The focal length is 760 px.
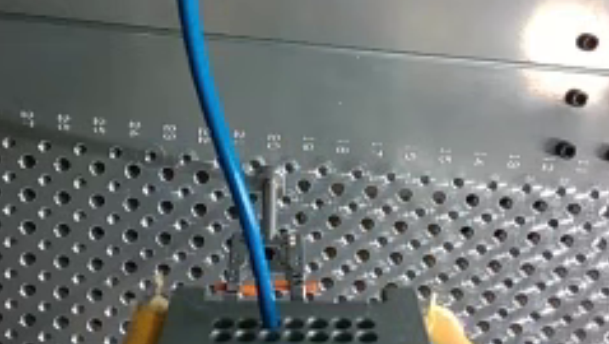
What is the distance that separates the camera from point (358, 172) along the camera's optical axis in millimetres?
450

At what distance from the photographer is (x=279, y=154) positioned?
1.455 ft

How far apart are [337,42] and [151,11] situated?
0.337 ft

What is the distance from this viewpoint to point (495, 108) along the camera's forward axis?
0.44 meters

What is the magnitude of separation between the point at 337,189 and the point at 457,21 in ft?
0.38

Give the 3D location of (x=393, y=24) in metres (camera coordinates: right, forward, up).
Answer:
(0.049, 0.428, 0.081)

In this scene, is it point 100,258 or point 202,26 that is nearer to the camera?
point 202,26

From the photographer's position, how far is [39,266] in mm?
454

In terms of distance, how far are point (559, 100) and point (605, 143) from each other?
3.8cm

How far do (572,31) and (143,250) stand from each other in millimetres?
274

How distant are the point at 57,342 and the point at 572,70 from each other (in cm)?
34.5

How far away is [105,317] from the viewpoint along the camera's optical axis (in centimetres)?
46.4

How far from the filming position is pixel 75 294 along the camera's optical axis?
0.46m

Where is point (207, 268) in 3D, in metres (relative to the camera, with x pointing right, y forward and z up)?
(-0.059, 0.459, -0.059)

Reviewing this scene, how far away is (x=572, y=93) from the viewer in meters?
0.44

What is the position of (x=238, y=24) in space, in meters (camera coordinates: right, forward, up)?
(-0.036, 0.425, 0.081)

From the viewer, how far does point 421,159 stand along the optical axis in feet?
1.47

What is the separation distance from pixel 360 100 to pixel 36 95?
18.2cm

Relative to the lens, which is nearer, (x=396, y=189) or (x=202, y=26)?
(x=202, y=26)

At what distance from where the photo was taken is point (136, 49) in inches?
16.77

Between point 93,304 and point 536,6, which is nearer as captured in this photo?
point 536,6
